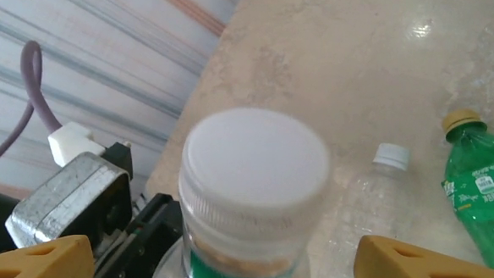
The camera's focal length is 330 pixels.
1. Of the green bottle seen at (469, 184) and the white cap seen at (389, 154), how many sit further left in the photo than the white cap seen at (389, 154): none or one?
None.
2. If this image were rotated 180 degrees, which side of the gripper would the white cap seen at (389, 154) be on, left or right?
Left.
